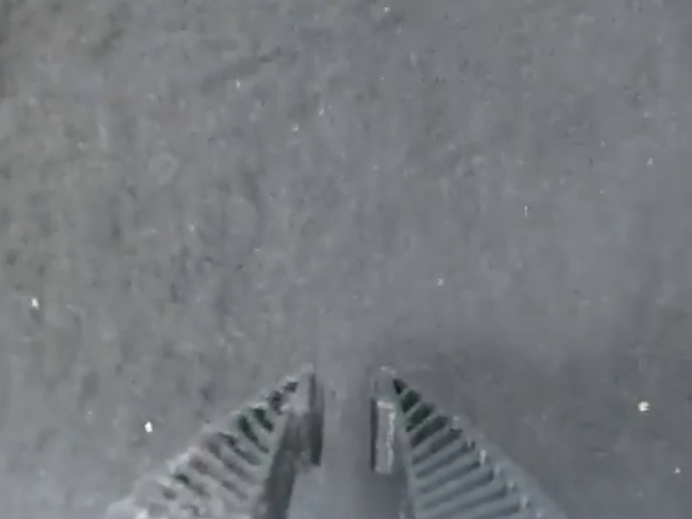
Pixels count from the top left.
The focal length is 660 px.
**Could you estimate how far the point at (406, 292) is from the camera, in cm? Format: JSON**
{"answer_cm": 13.9}

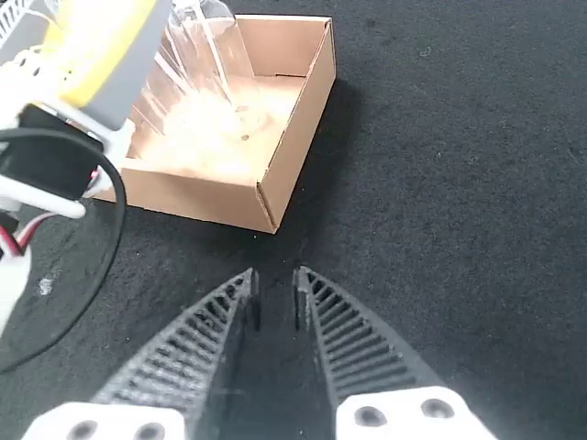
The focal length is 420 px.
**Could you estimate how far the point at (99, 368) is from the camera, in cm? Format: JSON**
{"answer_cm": 23.3}

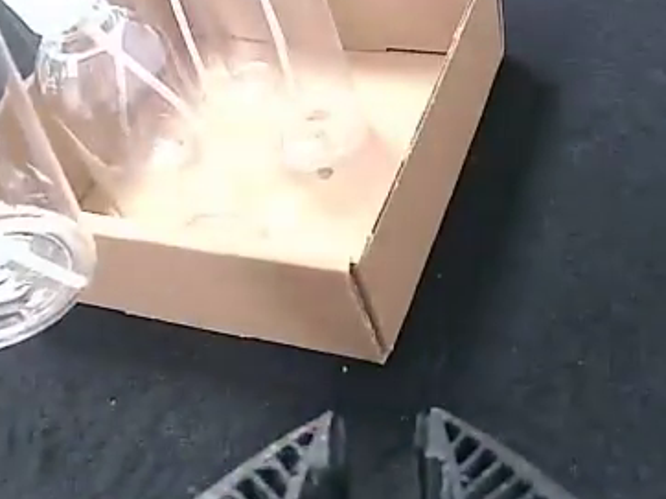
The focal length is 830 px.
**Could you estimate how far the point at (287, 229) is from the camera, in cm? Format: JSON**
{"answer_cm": 30.2}

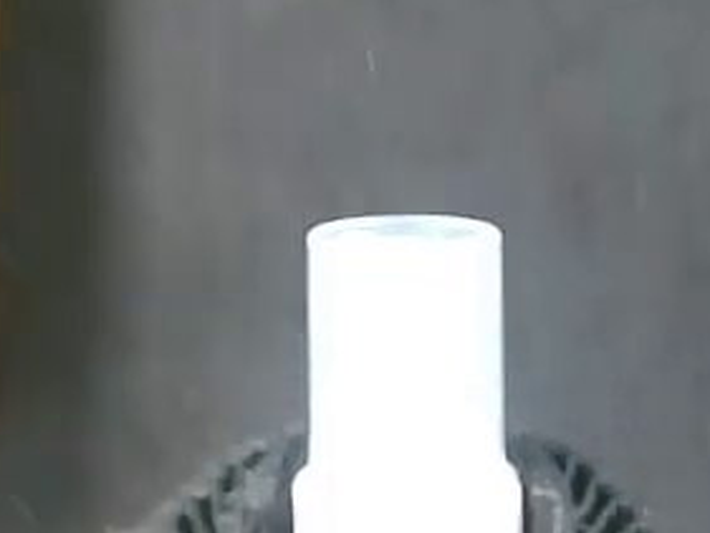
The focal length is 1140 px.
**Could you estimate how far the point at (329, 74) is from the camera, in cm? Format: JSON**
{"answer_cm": 26.5}

